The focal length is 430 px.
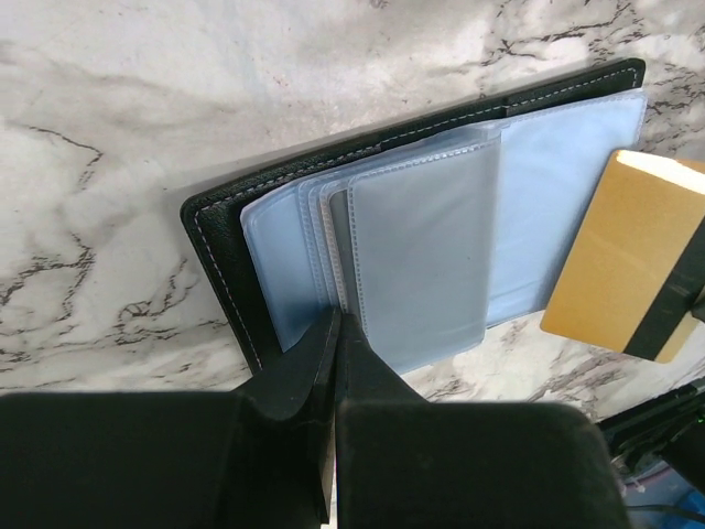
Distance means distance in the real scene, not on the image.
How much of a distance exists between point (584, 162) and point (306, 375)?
12.3 cm

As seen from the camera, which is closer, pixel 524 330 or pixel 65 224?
pixel 65 224

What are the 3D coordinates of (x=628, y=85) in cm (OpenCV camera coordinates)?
(9.5, -6.4, 14.9)

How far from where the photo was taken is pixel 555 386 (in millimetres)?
275

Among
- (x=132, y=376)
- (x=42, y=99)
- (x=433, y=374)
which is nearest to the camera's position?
(x=42, y=99)

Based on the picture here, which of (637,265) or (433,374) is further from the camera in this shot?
(433,374)

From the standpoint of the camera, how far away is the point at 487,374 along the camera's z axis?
0.758 feet

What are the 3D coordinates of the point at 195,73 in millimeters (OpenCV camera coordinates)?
(-37, -46, 100)

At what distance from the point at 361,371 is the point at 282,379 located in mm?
17

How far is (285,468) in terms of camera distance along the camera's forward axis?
5.2 cm

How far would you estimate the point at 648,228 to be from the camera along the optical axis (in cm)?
15.4

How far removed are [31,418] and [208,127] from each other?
0.089 m

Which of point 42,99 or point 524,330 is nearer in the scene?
point 42,99

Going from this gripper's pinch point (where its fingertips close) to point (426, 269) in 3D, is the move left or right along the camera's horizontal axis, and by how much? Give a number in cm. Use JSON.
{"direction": "right", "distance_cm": 3.0}

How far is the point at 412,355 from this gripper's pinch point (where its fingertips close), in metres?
0.040

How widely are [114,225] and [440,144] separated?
93 mm

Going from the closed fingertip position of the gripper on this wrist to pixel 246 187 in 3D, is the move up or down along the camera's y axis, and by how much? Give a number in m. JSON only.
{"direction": "up", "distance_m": 0.040}

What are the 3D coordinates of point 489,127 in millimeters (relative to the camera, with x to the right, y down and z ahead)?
(41, -44, 132)

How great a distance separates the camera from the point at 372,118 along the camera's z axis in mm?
124

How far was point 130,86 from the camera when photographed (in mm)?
96

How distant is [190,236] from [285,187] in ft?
0.095

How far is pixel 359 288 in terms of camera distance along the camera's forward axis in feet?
0.461

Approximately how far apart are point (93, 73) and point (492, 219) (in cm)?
11.9

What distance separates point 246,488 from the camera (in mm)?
44

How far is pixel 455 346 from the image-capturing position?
17.8cm

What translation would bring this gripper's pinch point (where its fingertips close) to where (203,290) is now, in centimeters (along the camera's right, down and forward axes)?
(-4.0, -1.2, -1.7)

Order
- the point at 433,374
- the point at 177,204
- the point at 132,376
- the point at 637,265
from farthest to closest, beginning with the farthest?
the point at 433,374, the point at 637,265, the point at 132,376, the point at 177,204
